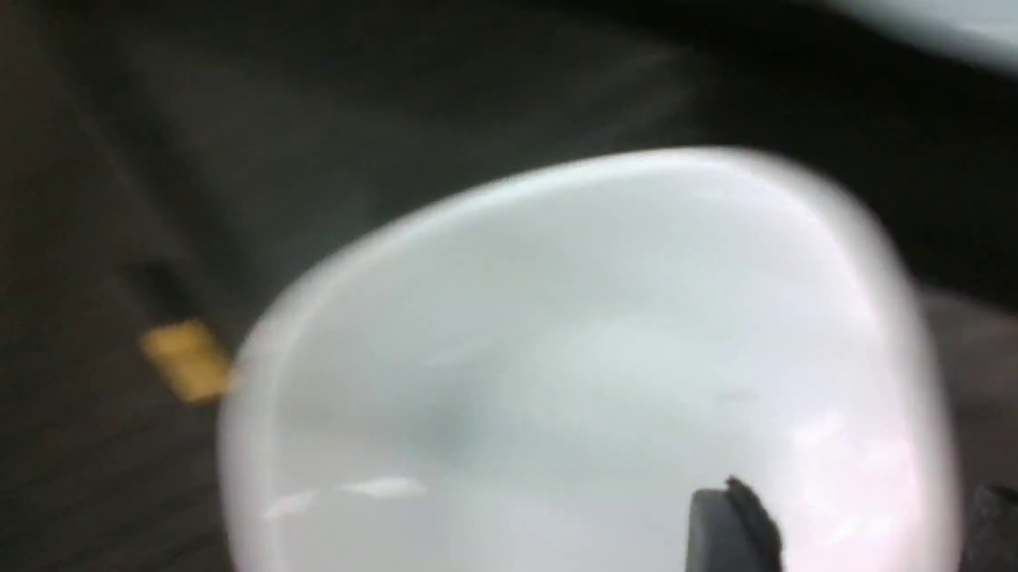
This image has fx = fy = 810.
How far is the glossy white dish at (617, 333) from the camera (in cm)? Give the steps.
Real size ≈ 15.9 cm
Edges: (230, 397), (938, 397)
Size in the image = 938 − 230 = 708 px
Depth = focal length × real size ÷ size in the image = 810 × 15.9 ÷ 708 = 18.2 cm
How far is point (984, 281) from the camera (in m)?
0.169
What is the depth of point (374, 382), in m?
0.189
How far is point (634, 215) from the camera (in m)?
0.176
